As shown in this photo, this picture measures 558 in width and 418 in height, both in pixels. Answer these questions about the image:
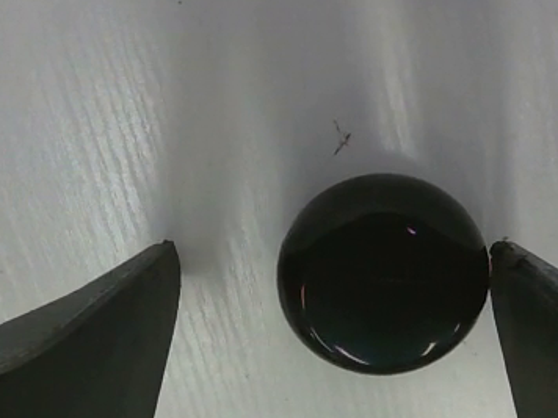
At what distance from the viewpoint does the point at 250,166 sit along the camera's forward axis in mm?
146

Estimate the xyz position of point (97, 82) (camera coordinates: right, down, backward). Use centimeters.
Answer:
(-4.0, -2.9, -14.1)

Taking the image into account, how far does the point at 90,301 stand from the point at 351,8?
0.080 meters

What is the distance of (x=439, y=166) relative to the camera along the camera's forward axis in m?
0.143

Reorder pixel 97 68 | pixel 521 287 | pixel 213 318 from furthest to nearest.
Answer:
pixel 213 318 → pixel 97 68 → pixel 521 287

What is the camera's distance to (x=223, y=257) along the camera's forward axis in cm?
15.5

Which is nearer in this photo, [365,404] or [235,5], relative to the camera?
[235,5]

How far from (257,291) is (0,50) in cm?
8.1

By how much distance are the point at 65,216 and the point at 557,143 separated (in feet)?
0.393

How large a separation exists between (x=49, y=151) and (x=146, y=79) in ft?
0.096

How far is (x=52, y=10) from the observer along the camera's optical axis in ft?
0.447

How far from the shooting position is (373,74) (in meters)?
0.136

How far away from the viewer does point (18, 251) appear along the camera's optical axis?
15.8 centimetres

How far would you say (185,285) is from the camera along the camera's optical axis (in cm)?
15.9

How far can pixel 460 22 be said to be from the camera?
13.1 centimetres

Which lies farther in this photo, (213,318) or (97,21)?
(213,318)

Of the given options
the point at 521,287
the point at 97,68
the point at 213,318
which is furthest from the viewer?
the point at 213,318

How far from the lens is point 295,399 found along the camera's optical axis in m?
0.169

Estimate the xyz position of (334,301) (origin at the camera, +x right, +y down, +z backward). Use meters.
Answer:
(0.013, 0.021, -0.137)

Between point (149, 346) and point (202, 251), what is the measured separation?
33mm

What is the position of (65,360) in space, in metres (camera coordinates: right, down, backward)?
(-0.030, 0.022, -0.091)

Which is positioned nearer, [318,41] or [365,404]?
[318,41]

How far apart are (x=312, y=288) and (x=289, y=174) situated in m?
0.028
